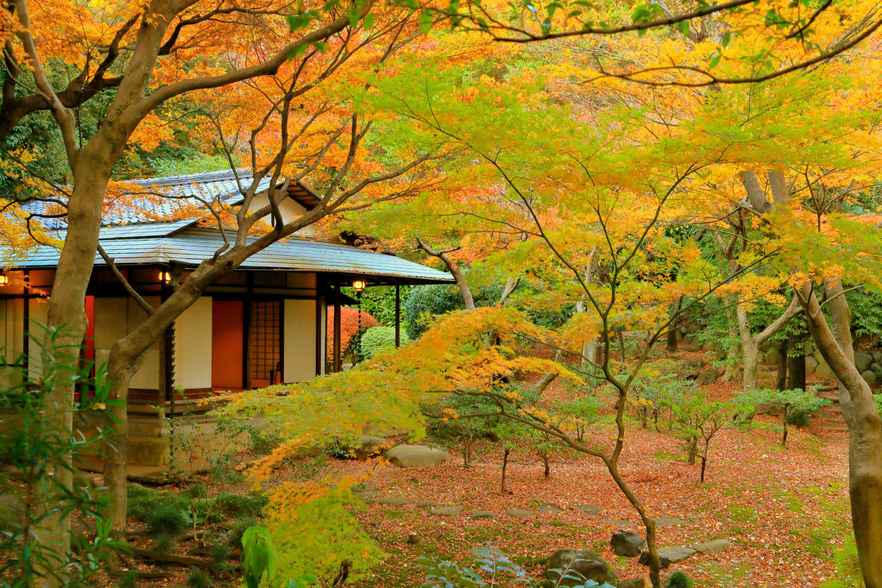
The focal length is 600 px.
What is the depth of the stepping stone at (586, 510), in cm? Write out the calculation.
Edges: (574, 506), (600, 511)
Physical span ≈ 34.7 cm
Span in pixels = sqrt((600 - 574)^2 + (511 - 506)^2) = 26 px
Depth = focal length * physical span / span in pixels = 600 * 34.7 / 26 = 800.8 cm
